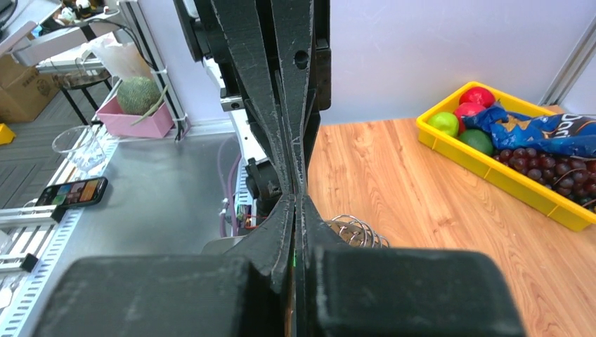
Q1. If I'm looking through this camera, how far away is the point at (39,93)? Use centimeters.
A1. Depth: 248.7 cm.

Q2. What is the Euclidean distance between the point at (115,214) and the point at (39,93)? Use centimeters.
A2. It's about 264.0 cm.

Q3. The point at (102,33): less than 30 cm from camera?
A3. no

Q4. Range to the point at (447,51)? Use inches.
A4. It's roughly 28.5 in from the lens.

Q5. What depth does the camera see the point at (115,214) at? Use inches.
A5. 25.3 in.

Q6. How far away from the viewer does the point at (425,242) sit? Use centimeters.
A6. Around 55.0 cm.

